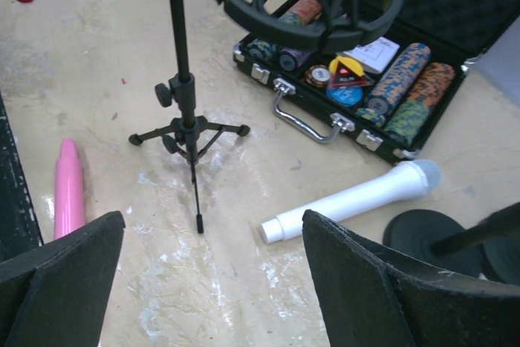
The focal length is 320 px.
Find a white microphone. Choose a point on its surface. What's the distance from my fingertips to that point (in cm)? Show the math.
Where the fingertips would meet: at (210, 236), depth: about 14.8 cm
White microphone: at (414, 178), depth: about 38.2 cm
Ahead = object depth - fingertip depth = 38.2 - 14.8 = 23.4 cm
Right of the fingertips: about 24.2 cm
Down from the fingertips: about -2.7 cm
Straight-line distance = sqrt(ahead^2 + right^2 + down^2) = sqrt(23.4^2 + 24.2^2 + (-2.7)^2) = 33.8 cm
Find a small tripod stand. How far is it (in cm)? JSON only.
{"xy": [188, 126], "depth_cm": 34.3}
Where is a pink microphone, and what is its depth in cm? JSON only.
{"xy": [71, 221], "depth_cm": 36.5}
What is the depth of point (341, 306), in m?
0.105
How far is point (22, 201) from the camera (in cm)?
40.6
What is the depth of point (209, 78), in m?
0.504
